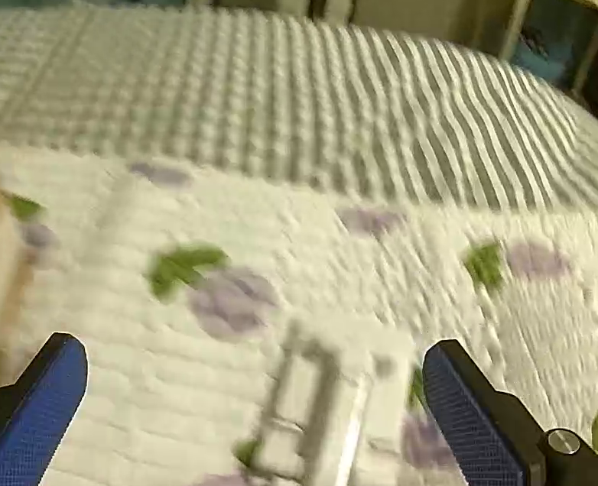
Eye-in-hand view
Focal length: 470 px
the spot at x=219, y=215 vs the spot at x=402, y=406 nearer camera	The spot at x=402, y=406.
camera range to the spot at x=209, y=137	13.2 inches.
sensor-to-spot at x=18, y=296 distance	9.2 inches.
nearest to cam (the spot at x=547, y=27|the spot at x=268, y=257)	The spot at x=268, y=257.
